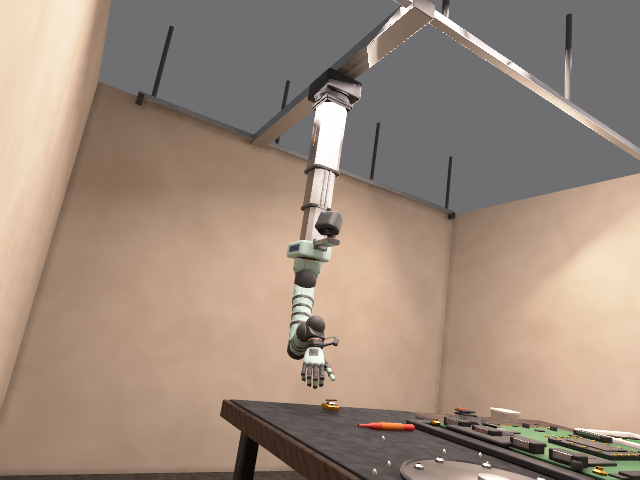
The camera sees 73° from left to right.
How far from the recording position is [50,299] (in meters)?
2.619

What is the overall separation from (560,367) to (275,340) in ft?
7.014

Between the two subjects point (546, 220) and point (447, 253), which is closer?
point (546, 220)

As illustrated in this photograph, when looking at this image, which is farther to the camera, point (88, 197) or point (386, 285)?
point (386, 285)

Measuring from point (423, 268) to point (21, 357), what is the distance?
10.680 feet

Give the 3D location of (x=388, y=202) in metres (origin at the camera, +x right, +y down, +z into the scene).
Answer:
(0.649, -0.355, 4.084)

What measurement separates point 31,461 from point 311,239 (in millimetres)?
2078

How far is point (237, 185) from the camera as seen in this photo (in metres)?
3.327

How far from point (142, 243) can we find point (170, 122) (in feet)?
2.969

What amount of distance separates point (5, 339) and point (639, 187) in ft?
12.425

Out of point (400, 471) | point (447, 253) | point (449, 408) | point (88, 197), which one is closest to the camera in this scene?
point (400, 471)

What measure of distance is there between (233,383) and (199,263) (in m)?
0.903

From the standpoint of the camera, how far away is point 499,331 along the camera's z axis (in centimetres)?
370.9

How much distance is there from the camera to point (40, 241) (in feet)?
6.426

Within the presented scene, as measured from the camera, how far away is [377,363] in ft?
12.438

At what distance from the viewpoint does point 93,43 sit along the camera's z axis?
184.5 cm

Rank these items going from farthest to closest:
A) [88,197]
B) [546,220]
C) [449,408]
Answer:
[449,408], [546,220], [88,197]

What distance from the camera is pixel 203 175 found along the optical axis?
3.200 metres

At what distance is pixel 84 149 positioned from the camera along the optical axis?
2.815m

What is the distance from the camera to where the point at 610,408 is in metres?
2.857

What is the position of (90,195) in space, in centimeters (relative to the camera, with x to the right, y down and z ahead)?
(-149.0, -28.9, 280.0)

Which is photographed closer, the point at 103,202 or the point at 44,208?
the point at 44,208

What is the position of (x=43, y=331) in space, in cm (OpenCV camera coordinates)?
(-165.5, 54.8, 258.1)
